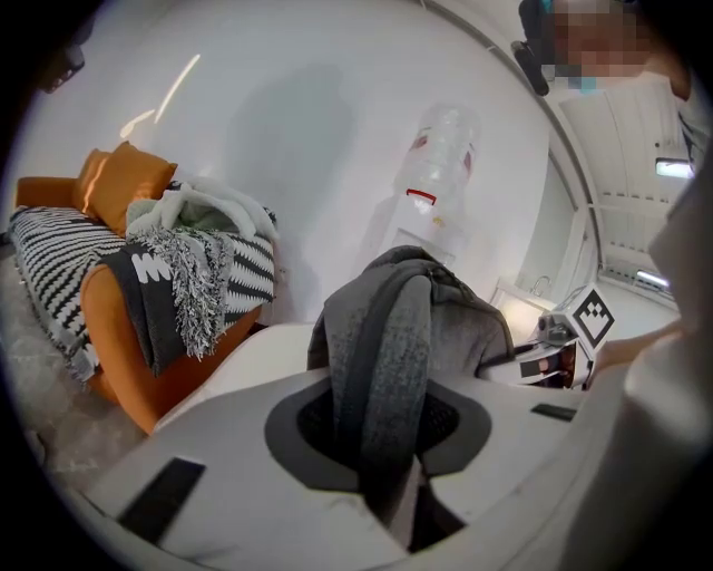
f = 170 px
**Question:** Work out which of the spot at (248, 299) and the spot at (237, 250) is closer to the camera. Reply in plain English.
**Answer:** When the spot at (248, 299) and the spot at (237, 250) are compared by distance to the camera, the closer is the spot at (237, 250).

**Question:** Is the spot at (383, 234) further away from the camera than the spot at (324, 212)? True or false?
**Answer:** False

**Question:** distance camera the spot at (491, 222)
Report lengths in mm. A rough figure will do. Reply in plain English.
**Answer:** Measured from the camera, the spot at (491, 222) is 871 mm away.

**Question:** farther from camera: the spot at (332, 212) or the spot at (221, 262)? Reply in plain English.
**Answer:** Measured from the camera, the farther of the spot at (332, 212) and the spot at (221, 262) is the spot at (332, 212).

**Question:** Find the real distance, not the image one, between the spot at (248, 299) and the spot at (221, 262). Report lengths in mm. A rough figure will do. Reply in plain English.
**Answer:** Going straight from the spot at (248, 299) to the spot at (221, 262) covers 151 mm.

